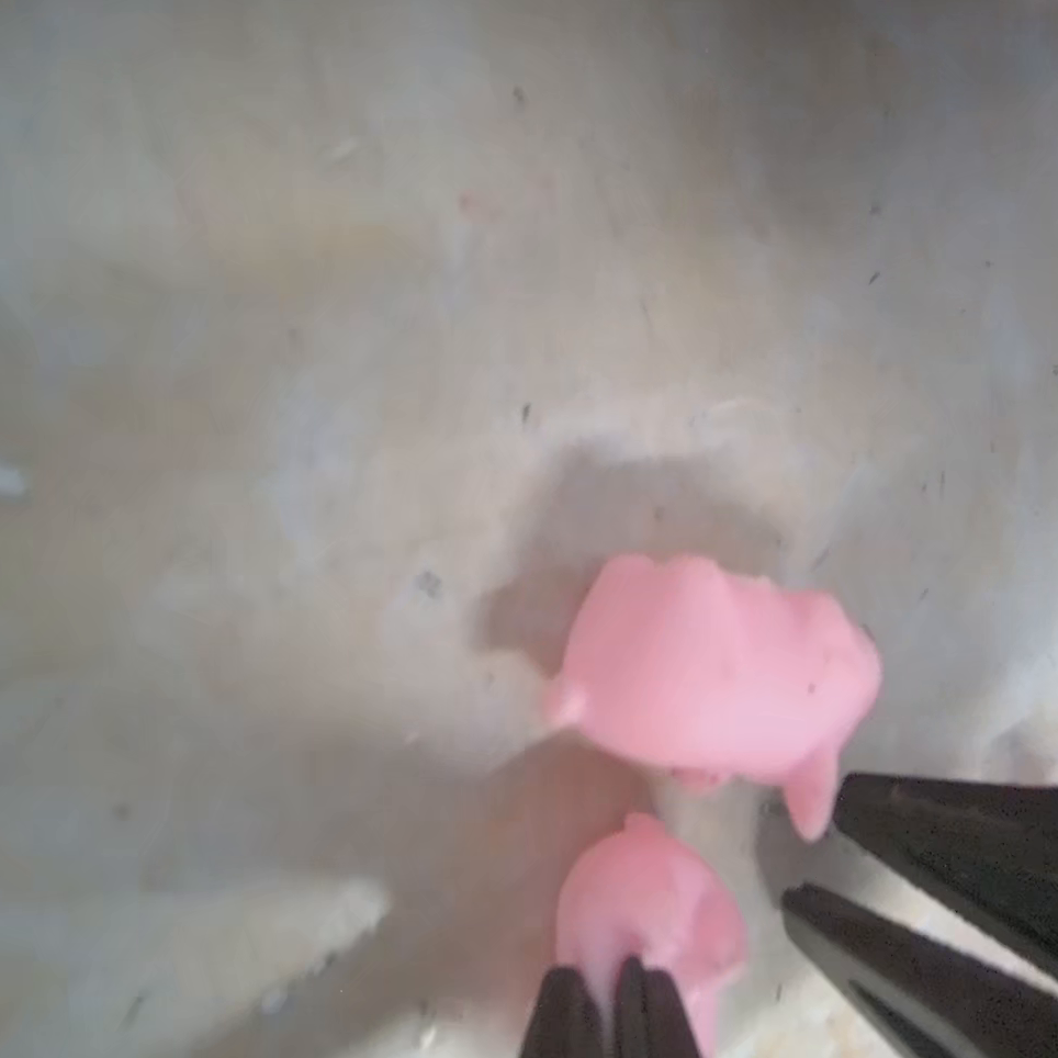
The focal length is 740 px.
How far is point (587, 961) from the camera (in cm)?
10.0
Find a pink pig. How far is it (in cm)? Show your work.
Position in the image: (717, 675)
Endpoints: (679, 772), (764, 580)
Span in pixels = sqrt((764 - 679)^2 + (772 - 580)^2) = 210 px
Actual span: about 2.5 cm
Depth = focal length * actual span / span in pixels = 740 * 2.5 / 210 = 8.8 cm
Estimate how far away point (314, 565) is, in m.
0.088
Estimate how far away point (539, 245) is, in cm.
9.9
